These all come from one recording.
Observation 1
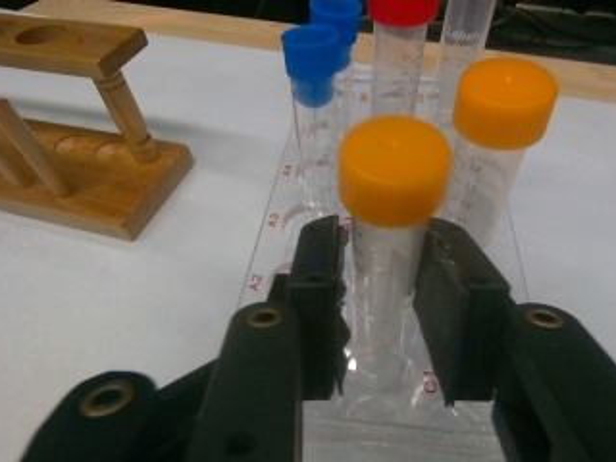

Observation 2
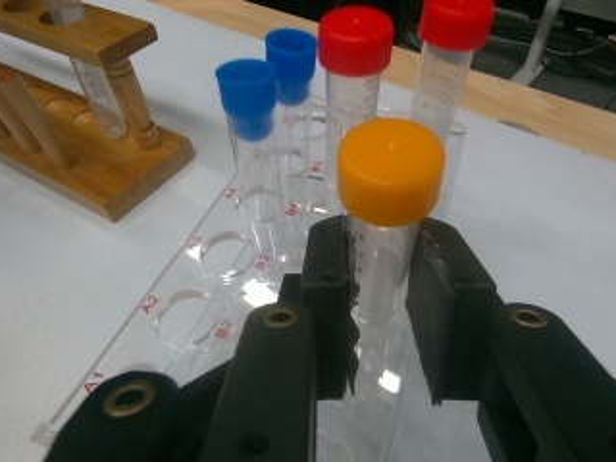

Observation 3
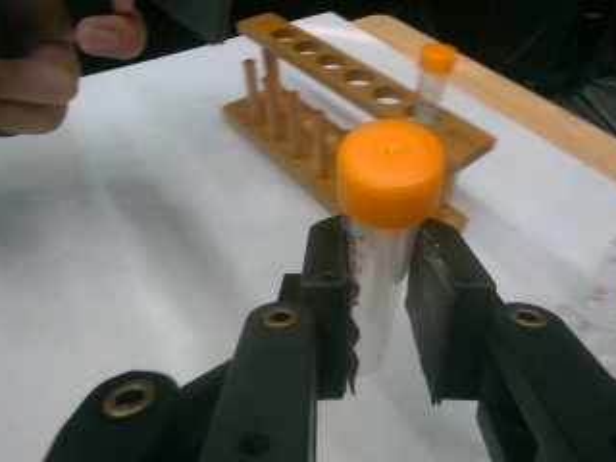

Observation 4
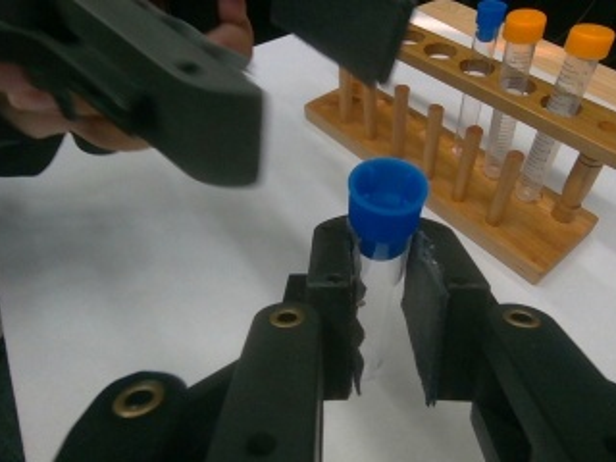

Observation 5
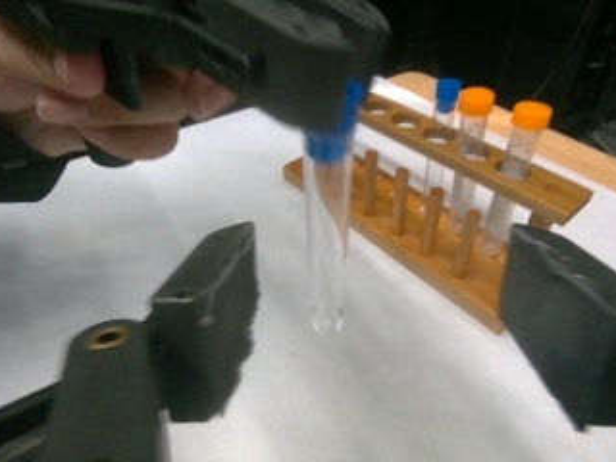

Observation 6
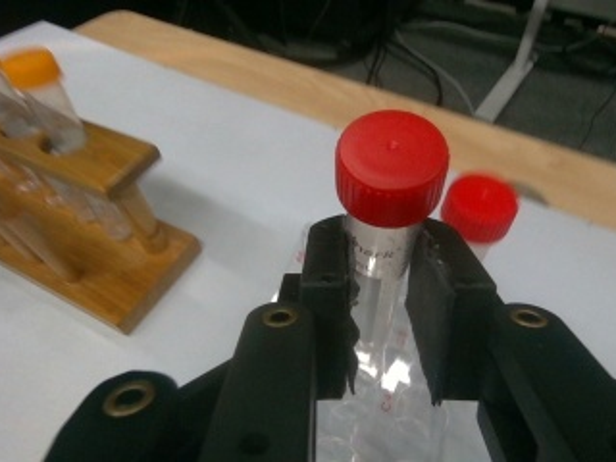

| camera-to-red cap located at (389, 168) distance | 6.2 centimeters |
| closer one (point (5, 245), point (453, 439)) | point (453, 439) |
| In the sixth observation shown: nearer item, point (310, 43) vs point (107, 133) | point (107, 133) |
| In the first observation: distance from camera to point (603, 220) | 21.1 centimeters |
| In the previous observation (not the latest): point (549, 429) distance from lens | 22.1 centimeters |
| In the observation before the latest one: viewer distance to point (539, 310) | 8.1 centimeters |
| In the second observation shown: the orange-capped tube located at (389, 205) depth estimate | 6.5 centimeters |
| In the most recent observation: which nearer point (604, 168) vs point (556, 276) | point (556, 276) |
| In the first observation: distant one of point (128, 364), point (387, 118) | point (128, 364) |
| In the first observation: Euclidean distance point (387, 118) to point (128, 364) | 16.6 centimeters |
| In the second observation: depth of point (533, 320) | 6.9 centimeters |
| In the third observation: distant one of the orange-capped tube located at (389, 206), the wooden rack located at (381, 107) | the wooden rack |
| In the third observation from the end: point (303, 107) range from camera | 40.0 centimeters |
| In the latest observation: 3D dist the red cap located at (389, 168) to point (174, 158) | 30.1 centimeters |
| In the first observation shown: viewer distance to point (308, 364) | 7.7 centimeters |
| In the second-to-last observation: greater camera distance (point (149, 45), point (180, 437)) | point (180, 437) |
